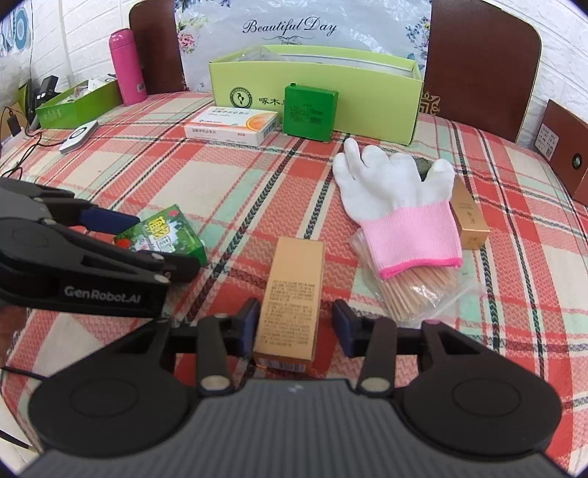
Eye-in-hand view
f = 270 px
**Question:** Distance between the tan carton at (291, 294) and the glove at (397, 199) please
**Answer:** Roughly 12.0 centimeters in a straight line.

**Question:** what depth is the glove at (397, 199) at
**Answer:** About 20.0 centimeters.

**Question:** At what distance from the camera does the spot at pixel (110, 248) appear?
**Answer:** I'd say 10.7 centimeters.

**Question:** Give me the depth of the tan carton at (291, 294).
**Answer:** Its depth is about 13.3 centimeters.

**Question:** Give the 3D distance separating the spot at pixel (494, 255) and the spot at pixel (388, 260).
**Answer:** The distance is about 11.9 centimeters.

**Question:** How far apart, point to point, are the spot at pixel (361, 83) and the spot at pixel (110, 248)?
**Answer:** That's roughly 28.9 centimeters.

